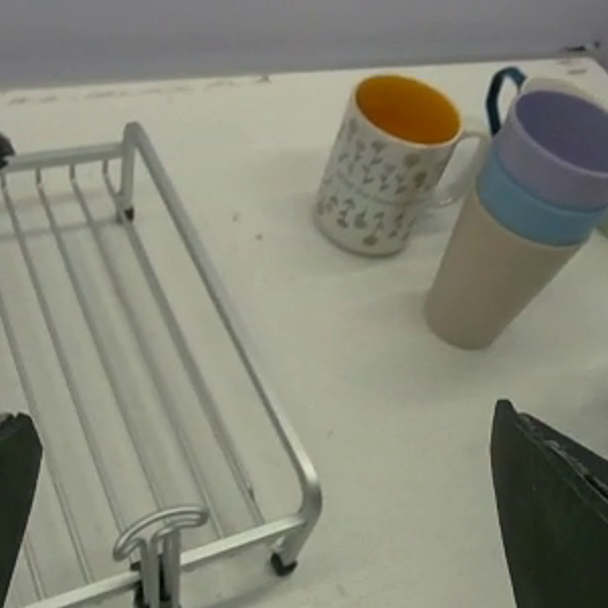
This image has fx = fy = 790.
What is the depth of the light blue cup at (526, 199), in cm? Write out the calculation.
Real size ≈ 7.7 cm
Edges: (480, 173), (587, 235)
Size in pixels = √((587 - 480)² + (235 - 173)²) = 124 px
Distance from the camera = focal length × real size / size in pixels = 790 × 7.7 / 124 = 49.1 cm
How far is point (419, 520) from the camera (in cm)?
50.5
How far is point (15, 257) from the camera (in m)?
0.558
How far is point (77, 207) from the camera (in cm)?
60.1
